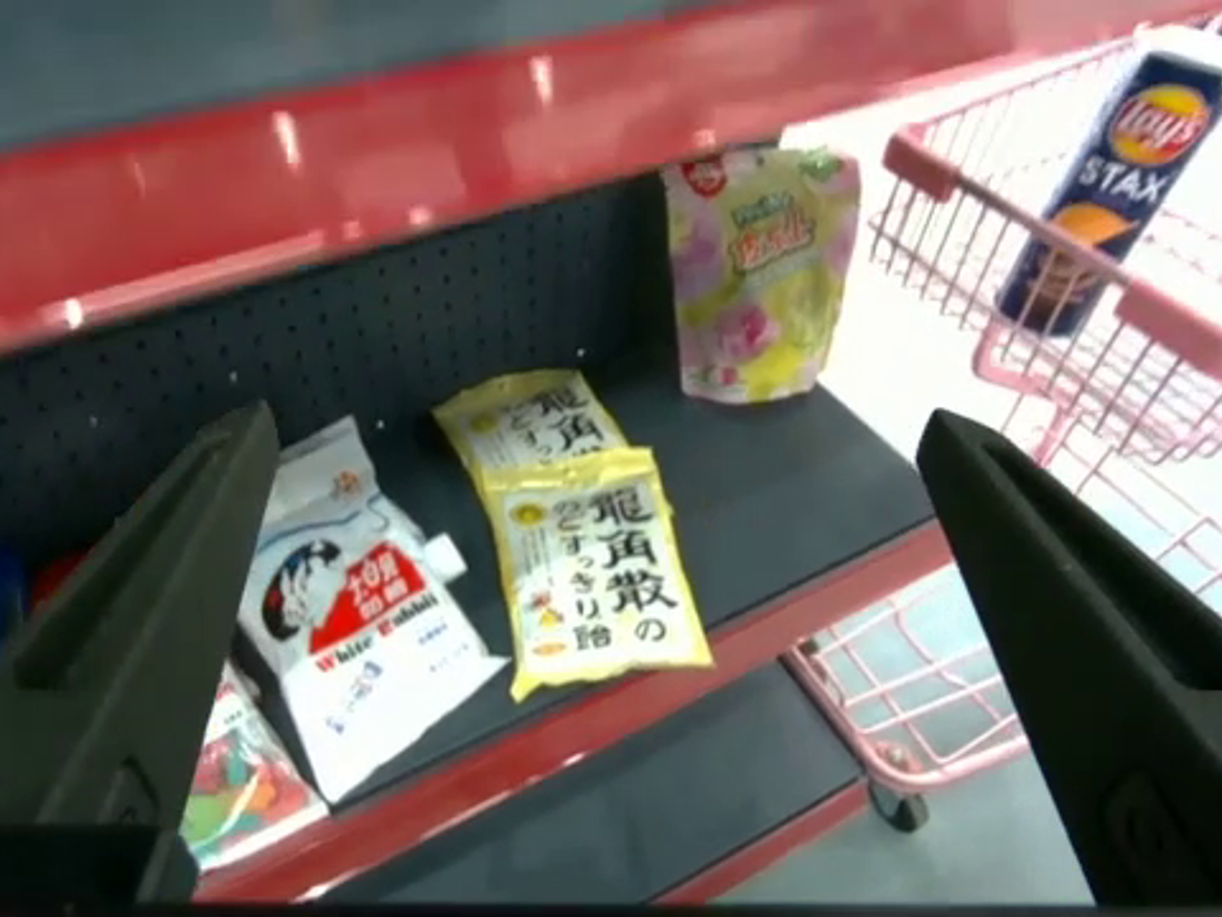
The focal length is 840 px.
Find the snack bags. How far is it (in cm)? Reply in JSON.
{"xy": [581, 564], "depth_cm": 58.9}
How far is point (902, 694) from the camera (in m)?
1.109
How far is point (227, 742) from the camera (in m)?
0.499
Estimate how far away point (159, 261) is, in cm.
21.0
